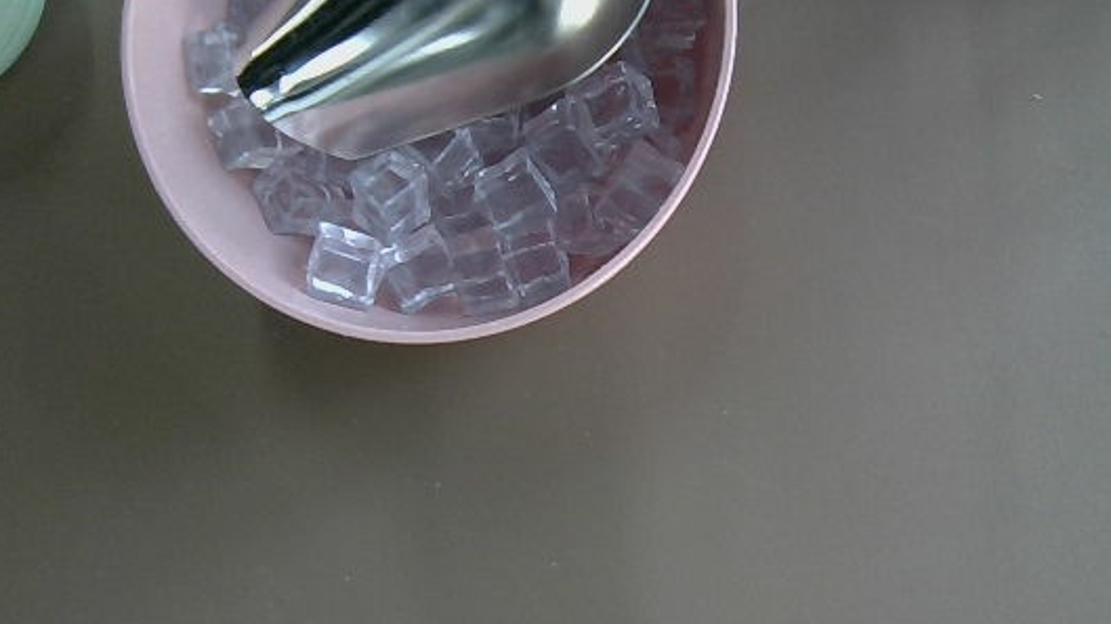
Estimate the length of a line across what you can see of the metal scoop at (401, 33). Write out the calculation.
Actual span ≈ 13.4 cm
Endpoints: (253, 33), (629, 33)
Span in pixels = 629 - 253 = 376 px
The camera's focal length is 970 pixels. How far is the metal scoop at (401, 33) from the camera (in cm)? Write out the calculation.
Depth = focal length × actual span / span in pixels = 970 × 13.4 / 376 = 34.6 cm
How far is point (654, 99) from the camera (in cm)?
34.8
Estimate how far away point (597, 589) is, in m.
0.403
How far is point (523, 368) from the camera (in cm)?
40.8
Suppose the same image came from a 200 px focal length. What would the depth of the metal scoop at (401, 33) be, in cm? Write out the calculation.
Depth = focal length × actual span / span in pixels = 200 × 13.4 / 376 = 7.1 cm
